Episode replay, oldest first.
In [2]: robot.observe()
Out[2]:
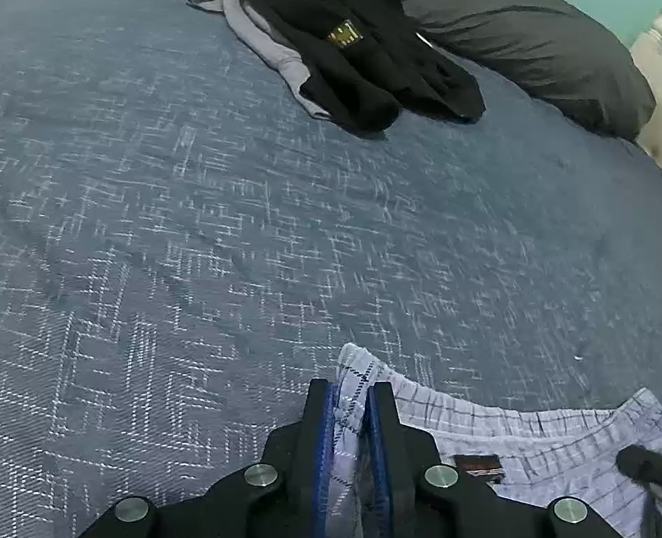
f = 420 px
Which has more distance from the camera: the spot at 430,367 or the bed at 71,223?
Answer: the spot at 430,367
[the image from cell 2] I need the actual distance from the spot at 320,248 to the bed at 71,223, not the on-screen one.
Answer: roughly 13.6 cm
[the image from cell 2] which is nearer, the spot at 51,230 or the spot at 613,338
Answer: the spot at 51,230
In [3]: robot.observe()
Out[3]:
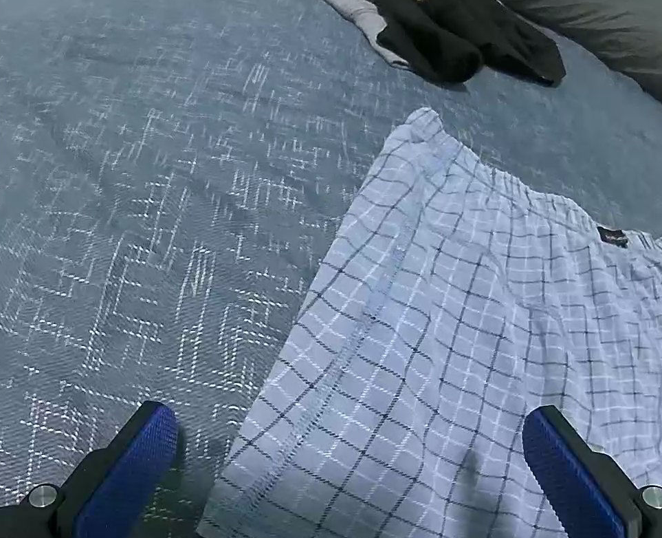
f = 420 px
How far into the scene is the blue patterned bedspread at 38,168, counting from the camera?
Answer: roughly 15.0 cm
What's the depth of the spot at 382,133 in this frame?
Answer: roughly 24.3 cm
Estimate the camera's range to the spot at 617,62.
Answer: roughly 68.9 cm
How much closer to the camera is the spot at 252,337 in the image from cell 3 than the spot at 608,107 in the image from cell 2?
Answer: 69.4 cm
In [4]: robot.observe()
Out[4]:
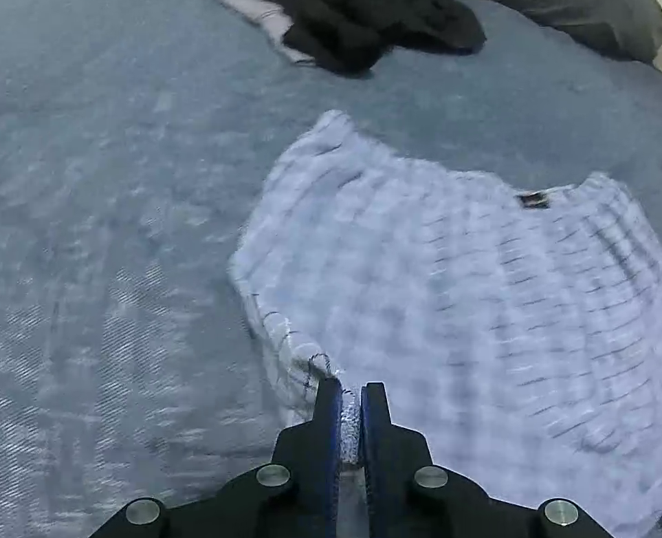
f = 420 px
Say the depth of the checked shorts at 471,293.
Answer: roughly 21.4 cm
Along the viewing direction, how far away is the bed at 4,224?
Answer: roughly 16.4 cm
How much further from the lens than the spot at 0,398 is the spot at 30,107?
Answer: roughly 9.3 cm
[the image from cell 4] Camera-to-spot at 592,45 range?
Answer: roughly 76.3 cm
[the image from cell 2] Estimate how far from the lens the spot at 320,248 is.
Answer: roughly 24.0 cm
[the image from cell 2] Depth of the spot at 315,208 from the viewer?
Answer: roughly 26.2 cm
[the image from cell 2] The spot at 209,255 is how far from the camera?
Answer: roughly 20.3 cm
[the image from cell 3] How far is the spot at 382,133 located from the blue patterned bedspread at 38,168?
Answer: roughly 18.9 cm
